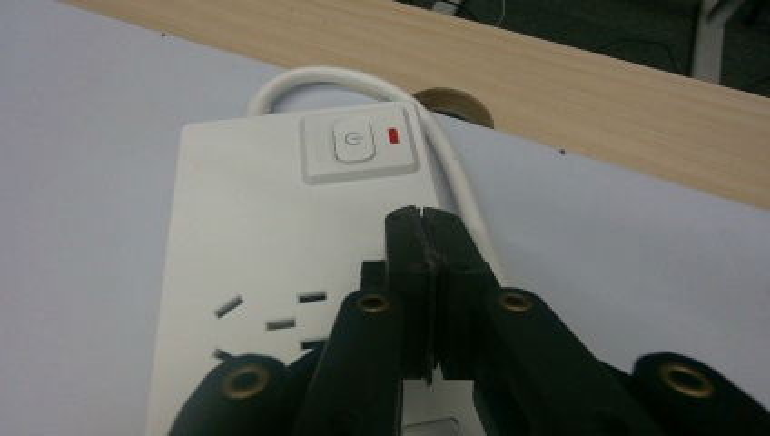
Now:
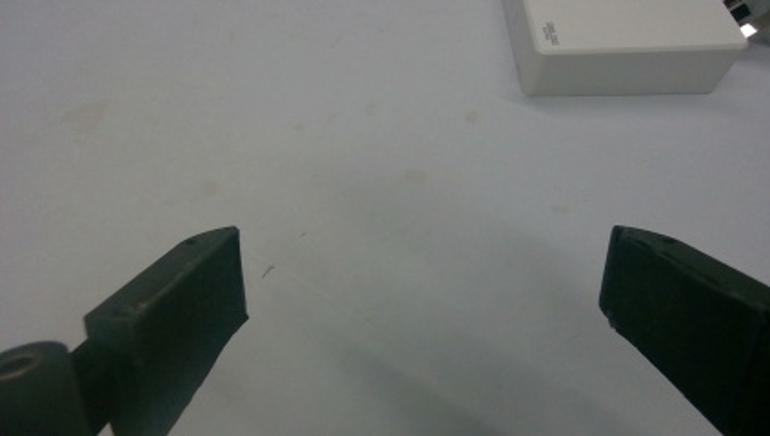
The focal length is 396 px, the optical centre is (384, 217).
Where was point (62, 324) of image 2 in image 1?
out of view
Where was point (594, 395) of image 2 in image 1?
out of view
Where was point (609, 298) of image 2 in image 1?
on the gripper
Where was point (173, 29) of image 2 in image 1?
out of view
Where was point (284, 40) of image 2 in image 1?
out of view
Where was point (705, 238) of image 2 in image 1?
out of view
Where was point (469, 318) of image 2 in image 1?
out of view
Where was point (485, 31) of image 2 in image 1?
out of view
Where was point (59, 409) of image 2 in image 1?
on the gripper
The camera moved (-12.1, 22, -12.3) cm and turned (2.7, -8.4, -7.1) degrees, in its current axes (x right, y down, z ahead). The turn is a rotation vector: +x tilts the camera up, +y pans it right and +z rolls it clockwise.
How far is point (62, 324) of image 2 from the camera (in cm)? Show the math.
Same point in image 1: out of view, so can't triangulate
Depth ≈ 14.1 cm
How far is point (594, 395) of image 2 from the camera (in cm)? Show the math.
Same point in image 1: out of view, so can't triangulate
Depth ≈ 12.1 cm
